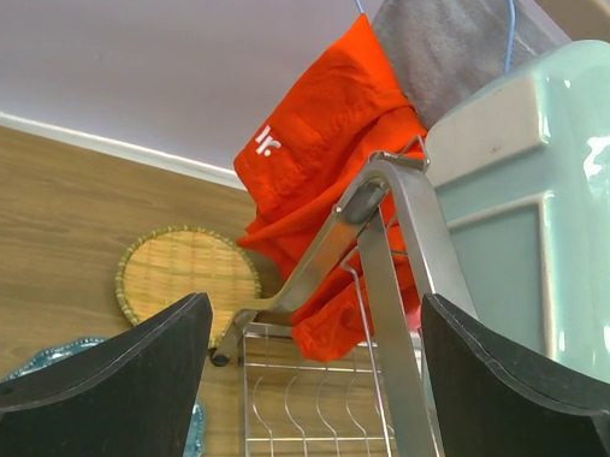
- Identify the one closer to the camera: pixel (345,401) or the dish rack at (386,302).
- The dish rack at (386,302)
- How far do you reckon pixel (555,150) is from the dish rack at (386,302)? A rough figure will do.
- Approximately 108 millimetres
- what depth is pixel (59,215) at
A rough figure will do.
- Approximately 615 millimetres
